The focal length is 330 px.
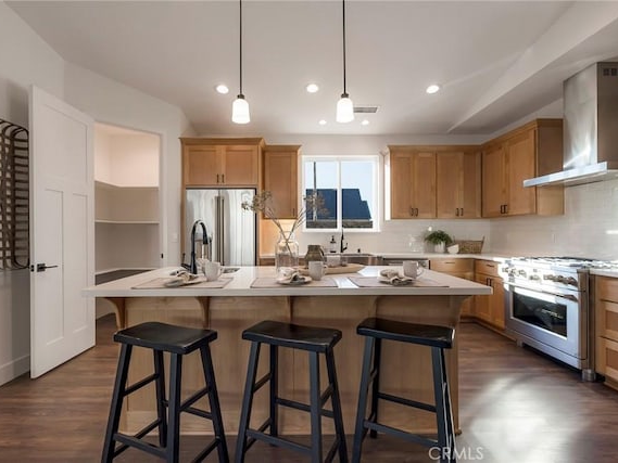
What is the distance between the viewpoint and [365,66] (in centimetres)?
320

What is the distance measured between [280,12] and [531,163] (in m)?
3.19

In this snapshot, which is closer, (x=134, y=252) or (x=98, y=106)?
(x=98, y=106)

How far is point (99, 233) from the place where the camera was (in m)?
4.50

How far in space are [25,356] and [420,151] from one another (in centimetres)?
502

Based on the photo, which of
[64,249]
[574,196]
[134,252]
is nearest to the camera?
[64,249]

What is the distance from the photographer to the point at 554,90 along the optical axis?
3.47 m

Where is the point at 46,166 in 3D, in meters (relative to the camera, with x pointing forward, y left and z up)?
(2.70, 2.23, 0.55)

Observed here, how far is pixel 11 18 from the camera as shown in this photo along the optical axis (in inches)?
99.2

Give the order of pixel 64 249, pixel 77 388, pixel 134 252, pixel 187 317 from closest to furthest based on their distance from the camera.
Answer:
pixel 187 317 → pixel 77 388 → pixel 64 249 → pixel 134 252

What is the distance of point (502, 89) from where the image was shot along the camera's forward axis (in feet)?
11.5

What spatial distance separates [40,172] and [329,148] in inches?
145

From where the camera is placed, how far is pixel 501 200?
4.33 meters

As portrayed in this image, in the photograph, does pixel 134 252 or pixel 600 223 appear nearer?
pixel 600 223

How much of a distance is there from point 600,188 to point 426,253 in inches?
84.4

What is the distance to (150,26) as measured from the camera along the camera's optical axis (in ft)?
8.49

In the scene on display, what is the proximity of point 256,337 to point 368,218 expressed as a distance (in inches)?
156

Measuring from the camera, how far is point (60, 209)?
2.87 metres

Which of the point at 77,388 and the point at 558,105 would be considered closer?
the point at 77,388

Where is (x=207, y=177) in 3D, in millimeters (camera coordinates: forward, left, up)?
(4332, 1356, 726)

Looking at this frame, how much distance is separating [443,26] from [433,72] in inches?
28.3

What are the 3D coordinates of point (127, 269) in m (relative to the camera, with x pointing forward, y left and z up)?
(4.60, 2.60, -0.54)

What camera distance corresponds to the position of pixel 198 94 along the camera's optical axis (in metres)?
3.76
